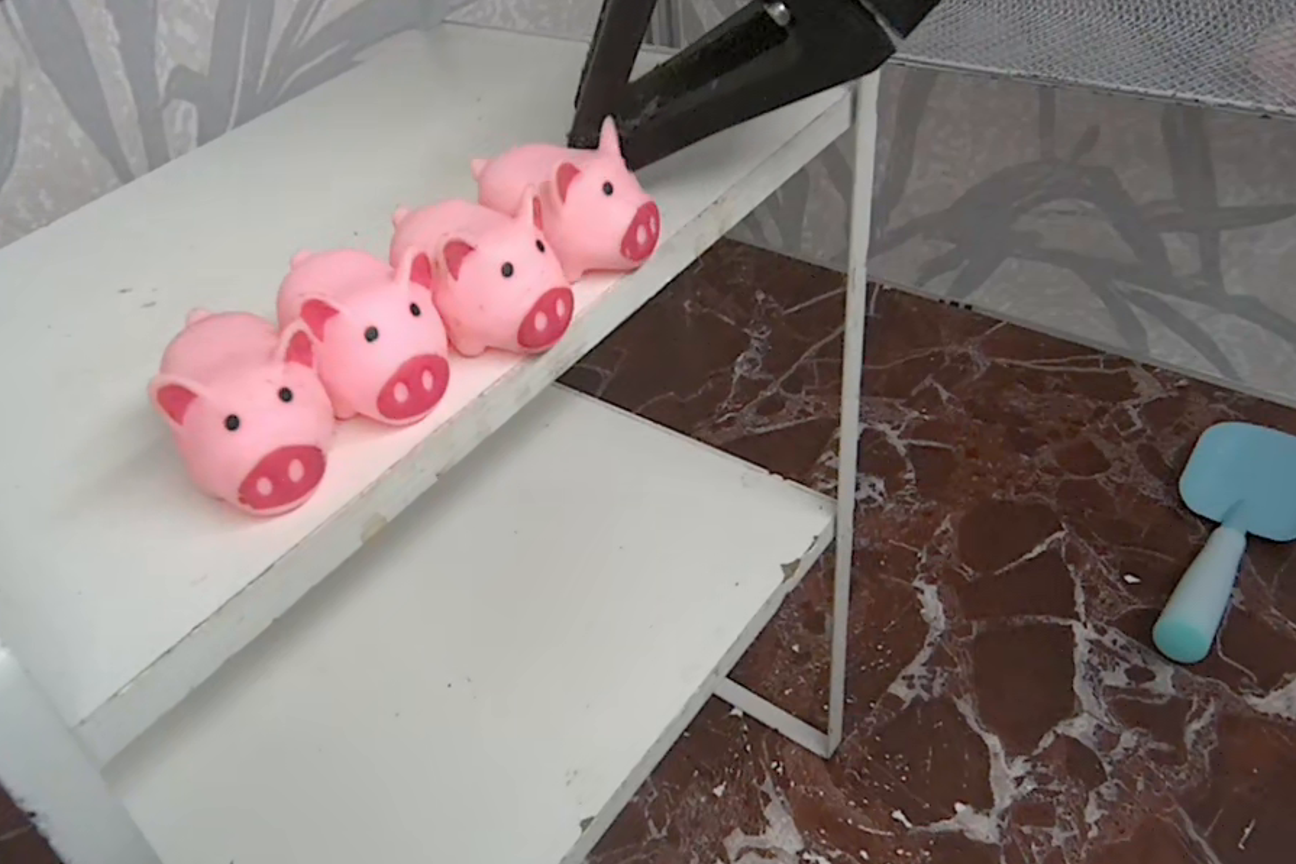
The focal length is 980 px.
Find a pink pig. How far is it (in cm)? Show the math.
Location: (239, 397)
Endpoints: (149, 390), (333, 432)
Size in pixels = √((333 − 149)² + (432 − 390)²) = 189 px
Physical size ≈ 3.8 cm
Depth = focal length × physical size ÷ size in pixels = 980 × 3.8 ÷ 189 = 19.7 cm
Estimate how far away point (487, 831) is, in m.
0.332
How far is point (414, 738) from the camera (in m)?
0.364
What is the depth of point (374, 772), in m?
0.357
